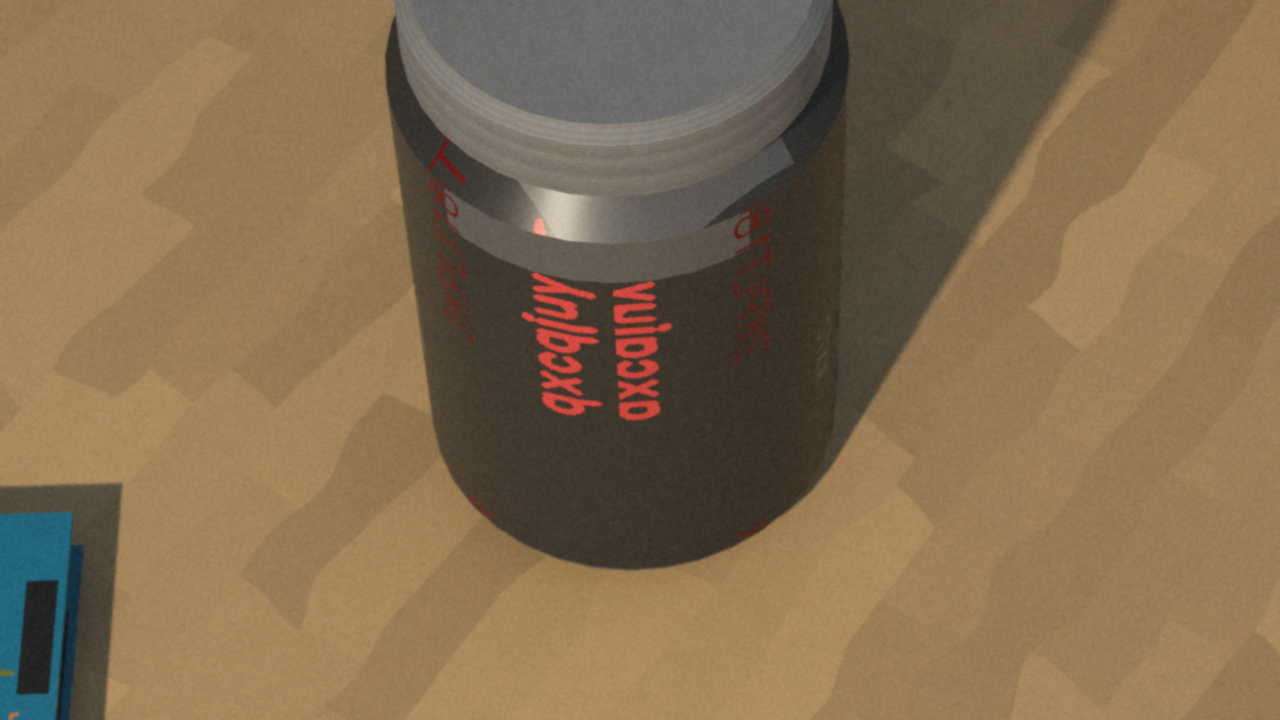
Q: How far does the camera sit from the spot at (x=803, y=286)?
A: roughly 488 mm
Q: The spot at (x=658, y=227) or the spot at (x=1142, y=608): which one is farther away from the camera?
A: the spot at (x=1142, y=608)
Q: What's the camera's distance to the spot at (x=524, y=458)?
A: roughly 510 mm
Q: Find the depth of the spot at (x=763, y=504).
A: roughly 526 mm
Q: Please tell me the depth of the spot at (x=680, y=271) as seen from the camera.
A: roughly 465 mm
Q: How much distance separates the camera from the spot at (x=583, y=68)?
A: roughly 449 mm
